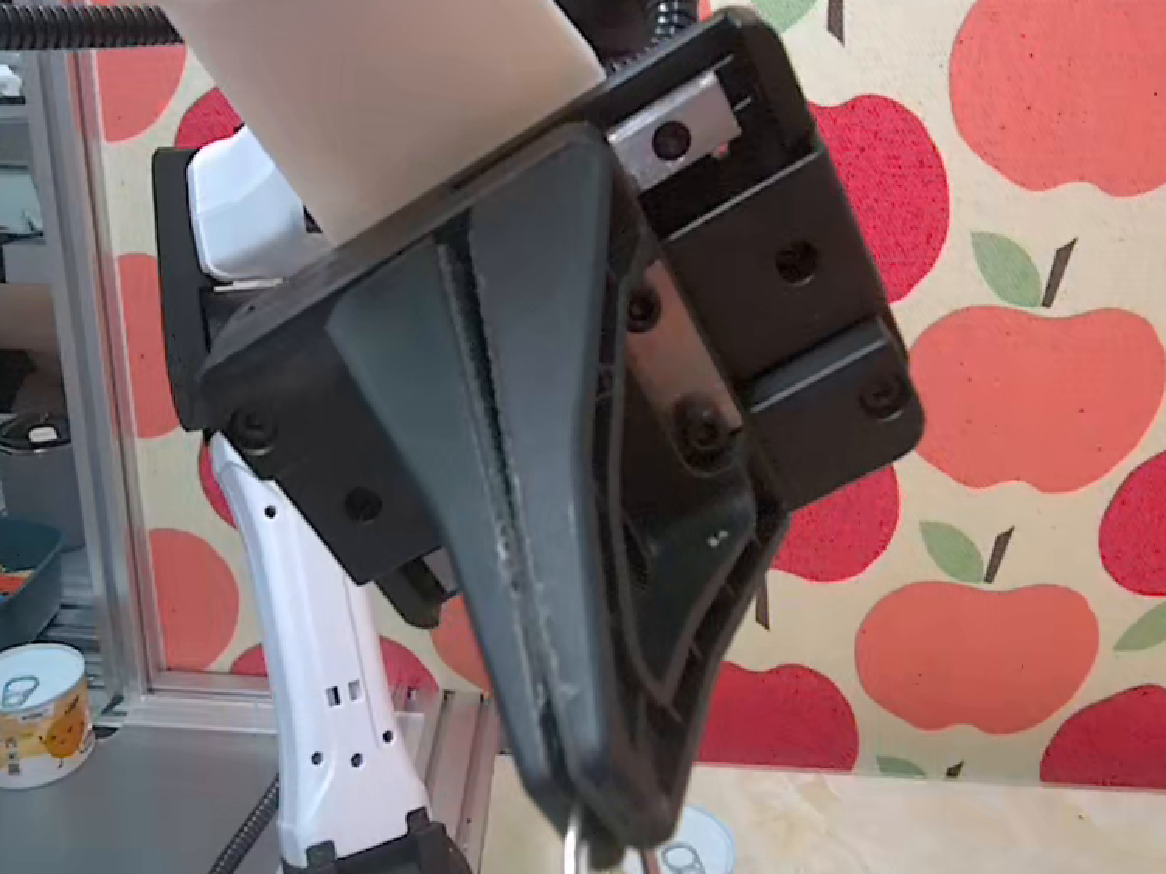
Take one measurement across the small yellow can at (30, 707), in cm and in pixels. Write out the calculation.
Actual size ≈ 9.0 cm
Opposite edges: (21, 647), (43, 782)
Size in the image = √((43 - 21)² + (782 - 647)²) = 137 px
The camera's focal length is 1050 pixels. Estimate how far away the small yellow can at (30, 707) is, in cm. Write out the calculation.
Depth = focal length · actual size / size in the image = 1050 · 9.0 / 137 = 69.0 cm
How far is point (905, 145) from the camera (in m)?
0.69
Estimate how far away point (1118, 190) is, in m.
0.69
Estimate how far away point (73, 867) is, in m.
0.67
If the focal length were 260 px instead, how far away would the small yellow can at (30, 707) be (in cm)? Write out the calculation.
Depth = focal length · actual size / size in the image = 260 · 9.0 / 137 = 17.1 cm
